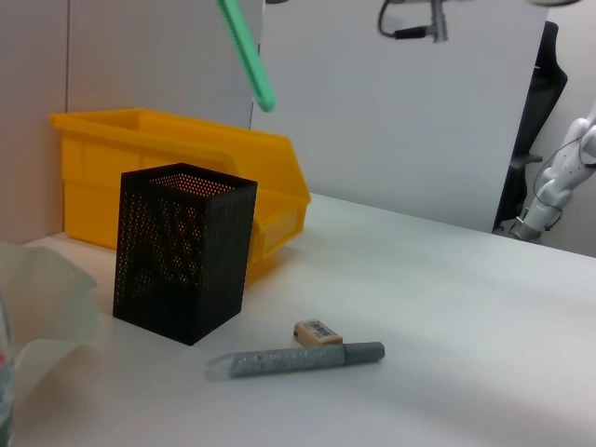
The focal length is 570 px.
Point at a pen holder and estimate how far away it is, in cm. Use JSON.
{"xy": [184, 227], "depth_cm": 38.0}
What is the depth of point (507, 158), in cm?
82.5
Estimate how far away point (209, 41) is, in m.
0.75
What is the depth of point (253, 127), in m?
0.93
